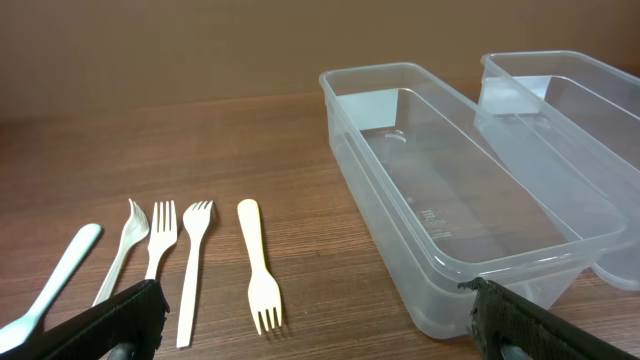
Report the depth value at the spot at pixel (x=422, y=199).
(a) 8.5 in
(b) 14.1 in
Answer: b
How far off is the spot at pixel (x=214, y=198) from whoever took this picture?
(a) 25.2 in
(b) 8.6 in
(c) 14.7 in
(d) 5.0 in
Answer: c
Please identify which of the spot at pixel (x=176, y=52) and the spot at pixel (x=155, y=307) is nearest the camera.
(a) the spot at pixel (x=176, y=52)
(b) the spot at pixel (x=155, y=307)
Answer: b
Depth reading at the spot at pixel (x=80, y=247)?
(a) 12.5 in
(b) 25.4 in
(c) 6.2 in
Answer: a
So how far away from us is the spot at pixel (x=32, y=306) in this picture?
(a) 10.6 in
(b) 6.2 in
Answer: a
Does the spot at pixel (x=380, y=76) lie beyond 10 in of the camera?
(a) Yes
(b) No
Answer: a
